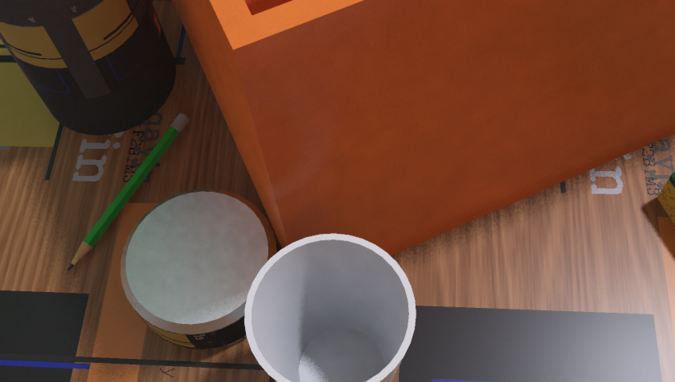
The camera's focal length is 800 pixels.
Prompt: Which of the two, the cup @ (330, 312) or pixel (13, 66), is further from the camera?
Response: pixel (13, 66)

Prompt: What's the depth to pixel (653, 94)?
Response: 0.422 m

Prompt: What's the length of the vector from pixel (206, 287) to the can @ (196, 266)?
Response: 0.014 m

Prompt: If I'm looking through this camera, how far away is the can @ (196, 266)?
Response: 0.424 m

